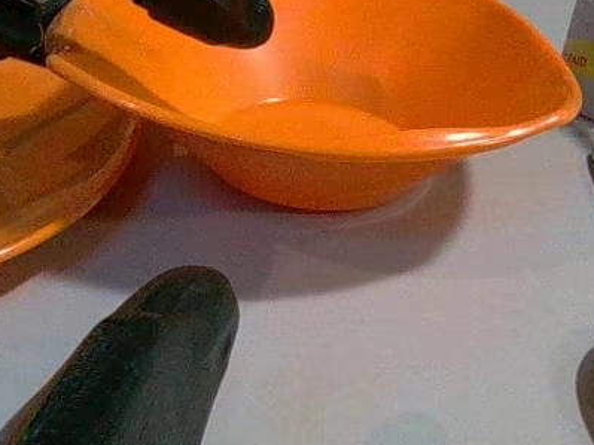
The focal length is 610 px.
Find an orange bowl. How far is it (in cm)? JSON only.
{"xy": [389, 78], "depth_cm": 28.3}
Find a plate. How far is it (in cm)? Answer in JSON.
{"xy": [8, 152], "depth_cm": 23.1}
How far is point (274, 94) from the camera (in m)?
0.284
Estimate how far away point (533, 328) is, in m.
0.184
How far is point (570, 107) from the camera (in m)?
0.184
